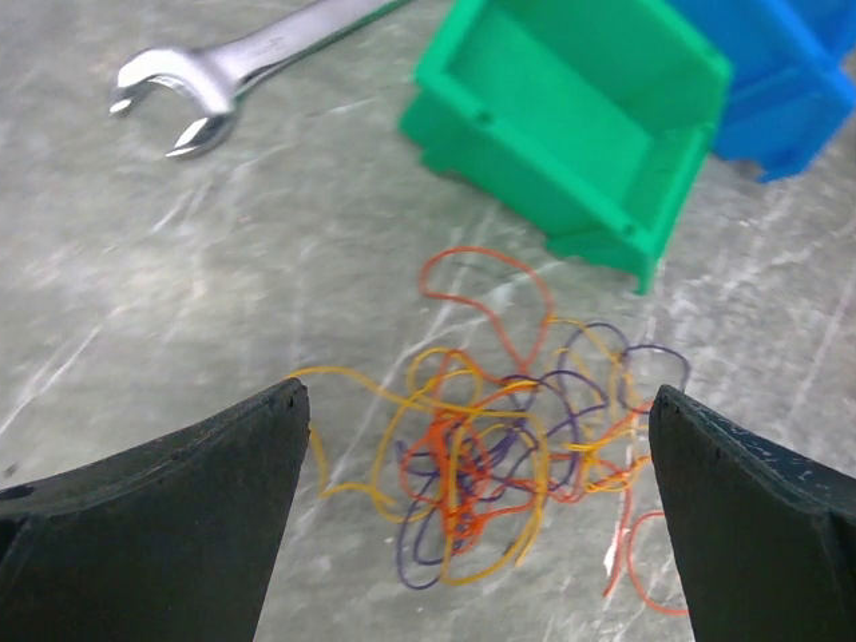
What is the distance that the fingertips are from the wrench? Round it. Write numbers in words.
Twenty-two centimetres
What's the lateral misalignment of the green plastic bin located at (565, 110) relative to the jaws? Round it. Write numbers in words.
Right: four centimetres
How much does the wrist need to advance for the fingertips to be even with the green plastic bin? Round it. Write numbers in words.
Twenty-five centimetres
